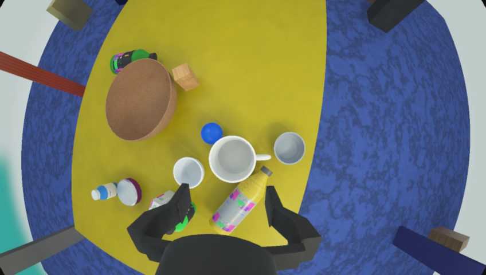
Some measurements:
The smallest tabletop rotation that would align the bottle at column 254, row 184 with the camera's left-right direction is 52 degrees.
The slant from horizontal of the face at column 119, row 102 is 71 degrees.
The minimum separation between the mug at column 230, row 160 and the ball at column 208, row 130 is 0.2 in.
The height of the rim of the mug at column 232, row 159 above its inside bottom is 3.5 in.
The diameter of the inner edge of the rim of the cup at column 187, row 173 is 2.7 in.
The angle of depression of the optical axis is 87 degrees.
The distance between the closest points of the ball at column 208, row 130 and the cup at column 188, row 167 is 1.9 in.
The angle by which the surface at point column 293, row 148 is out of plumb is 89 degrees.
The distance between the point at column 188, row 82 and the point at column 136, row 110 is 7.9 in.
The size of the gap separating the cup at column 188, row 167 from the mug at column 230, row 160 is 1.2 in.
